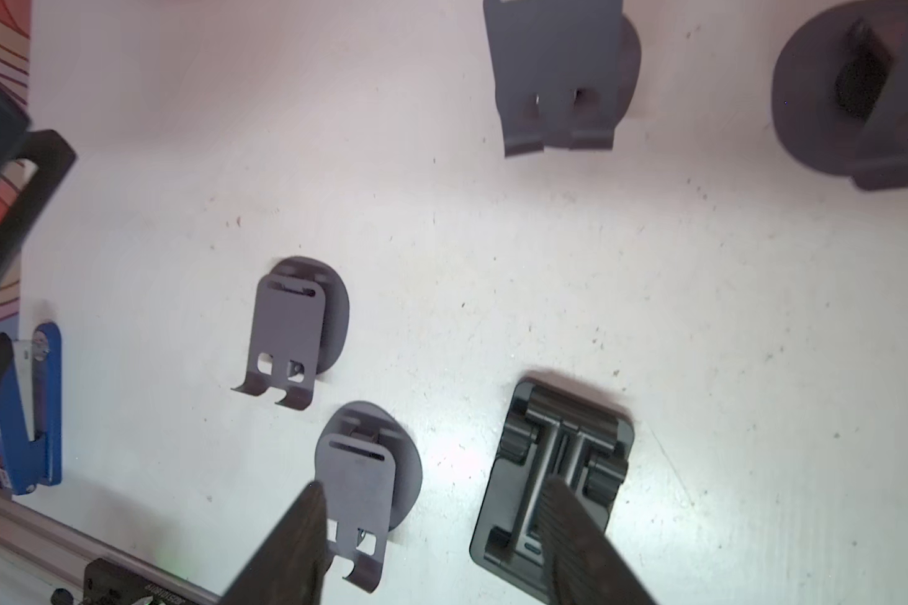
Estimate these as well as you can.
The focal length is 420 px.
<question>teleop check: sideways distance from claw to the folded grey stand at 366,475? I need it in cm.</question>
<answer>5.0 cm to the left</answer>
<question>Along the approach axis only, how far from the fingertips to the folded grey stand at 366,475? I need it in cm.</question>
<answer>13.0 cm</answer>
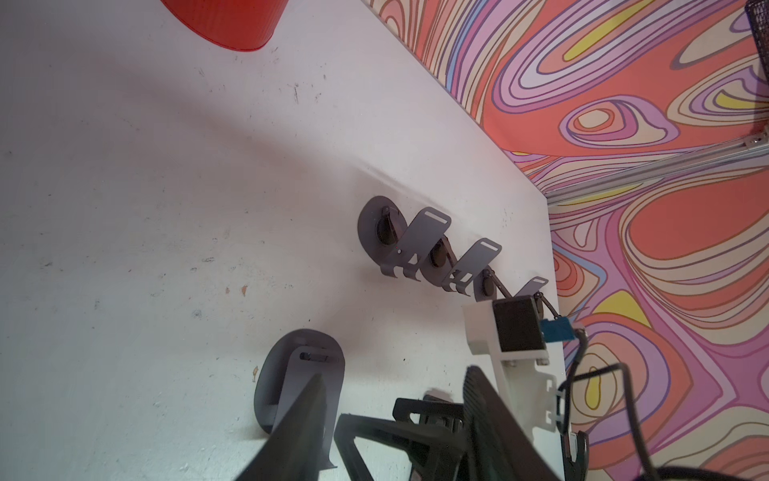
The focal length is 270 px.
<question>teleop check: sideways distance from claw to the stand at 299,375? I need it in cm.</question>
<answer>7.2 cm to the left</answer>
<question>Along the approach axis only, how far from the fingertips to the stand at 299,375? I need it in cm.</question>
<answer>8.9 cm</answer>
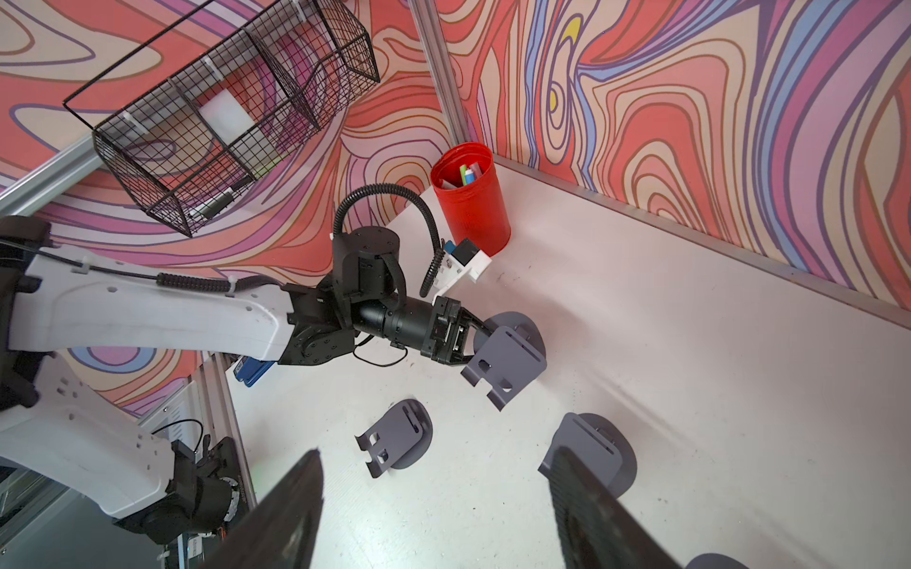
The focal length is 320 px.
<question>teleop check: sideways distance from claw to the stand at 508,362? I need it in cm.</question>
<answer>7.1 cm to the right</answer>
<question>Along the approach axis only, how far from the fingertips to the stand at 508,362? I need it in cm.</question>
<answer>20.7 cm</answer>
